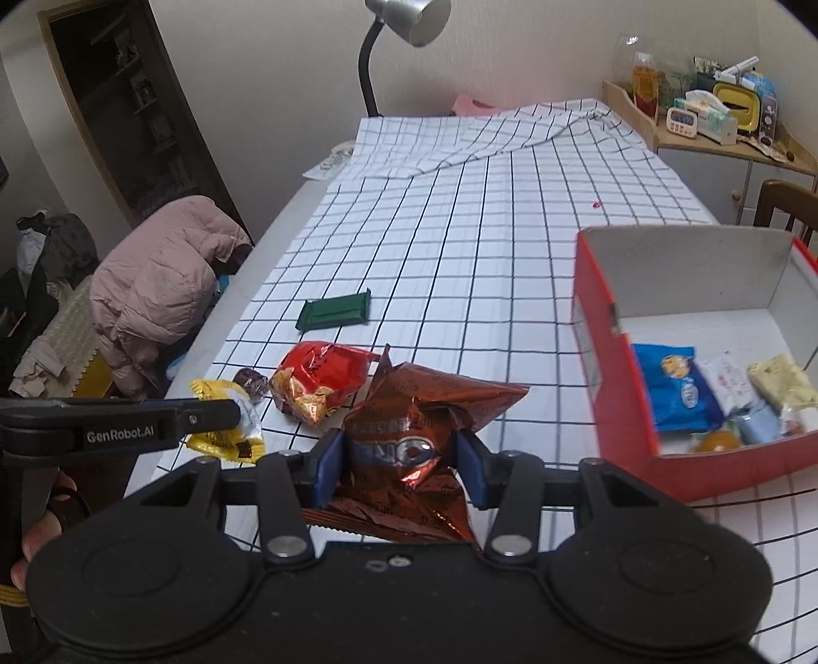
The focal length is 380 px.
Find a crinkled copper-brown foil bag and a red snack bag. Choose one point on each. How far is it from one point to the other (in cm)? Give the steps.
Crinkled copper-brown foil bag: at (399, 492), depth ≈ 12.0 cm
Red snack bag: at (316, 377), depth ≈ 32.1 cm
Gap across the image ≈ 7.6 cm
Depth gap = 32.1 − 12.0 = 20.1 cm
Straight-line distance = √(gap across the image² + depth gap²) = √(7.6² + 20.1²) = 21.5 cm
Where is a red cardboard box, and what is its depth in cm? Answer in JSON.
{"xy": [714, 289], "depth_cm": 30.2}
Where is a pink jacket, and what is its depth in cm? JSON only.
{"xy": [152, 289], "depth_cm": 86.4}
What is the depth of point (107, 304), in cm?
85.9
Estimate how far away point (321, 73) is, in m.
0.868
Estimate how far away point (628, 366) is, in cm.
20.2
